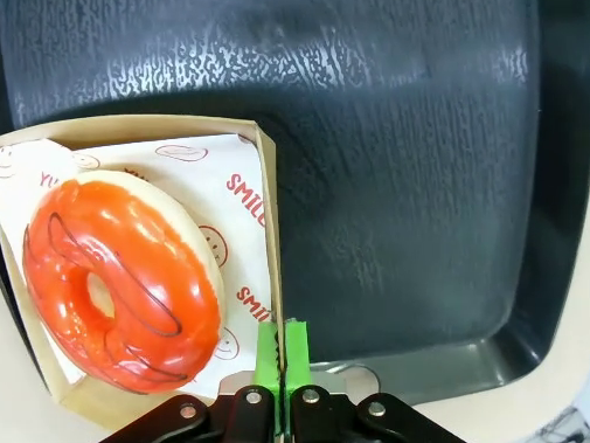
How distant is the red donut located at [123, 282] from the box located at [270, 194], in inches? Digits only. 2.2
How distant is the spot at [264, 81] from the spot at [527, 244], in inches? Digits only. 6.3
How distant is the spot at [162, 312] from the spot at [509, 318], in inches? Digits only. 7.7
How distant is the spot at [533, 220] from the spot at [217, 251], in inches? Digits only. 6.4
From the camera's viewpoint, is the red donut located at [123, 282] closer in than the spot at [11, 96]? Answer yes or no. yes
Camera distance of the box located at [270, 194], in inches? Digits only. 5.5
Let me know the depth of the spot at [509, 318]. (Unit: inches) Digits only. 8.9
